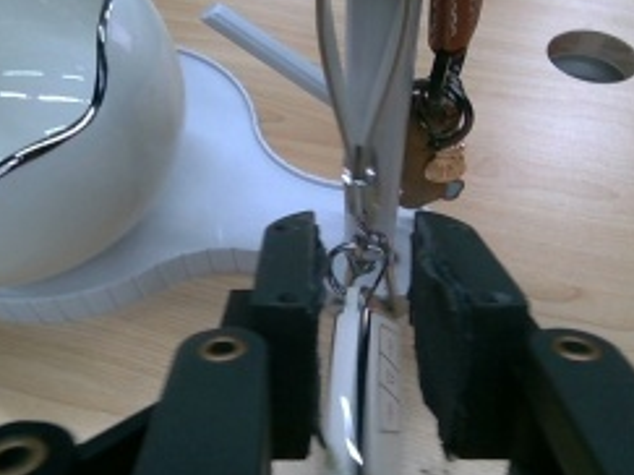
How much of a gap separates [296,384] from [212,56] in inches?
11.10

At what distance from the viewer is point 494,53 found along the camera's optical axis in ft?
1.04

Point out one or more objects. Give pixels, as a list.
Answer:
- silver key fob (361, 400)

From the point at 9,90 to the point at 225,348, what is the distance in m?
0.21

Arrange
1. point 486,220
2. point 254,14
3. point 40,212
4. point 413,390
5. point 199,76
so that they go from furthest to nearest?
point 254,14 > point 199,76 > point 486,220 > point 413,390 > point 40,212

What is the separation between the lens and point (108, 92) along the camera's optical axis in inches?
6.54

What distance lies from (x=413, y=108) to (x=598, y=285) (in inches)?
4.47

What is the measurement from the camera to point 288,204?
9.46 inches

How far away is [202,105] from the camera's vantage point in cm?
28.2

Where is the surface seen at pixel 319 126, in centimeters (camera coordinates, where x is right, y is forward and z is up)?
(0.1, 28.7, 5.6)

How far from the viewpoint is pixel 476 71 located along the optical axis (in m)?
0.31

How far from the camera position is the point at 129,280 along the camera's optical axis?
0.22 meters

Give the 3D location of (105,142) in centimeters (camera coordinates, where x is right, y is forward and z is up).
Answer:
(-6.3, 16.9, 2.9)

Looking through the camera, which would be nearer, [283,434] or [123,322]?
[283,434]

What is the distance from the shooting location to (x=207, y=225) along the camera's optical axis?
235 millimetres

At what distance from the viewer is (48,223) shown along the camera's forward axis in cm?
17.1

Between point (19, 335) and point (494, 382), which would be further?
point (19, 335)
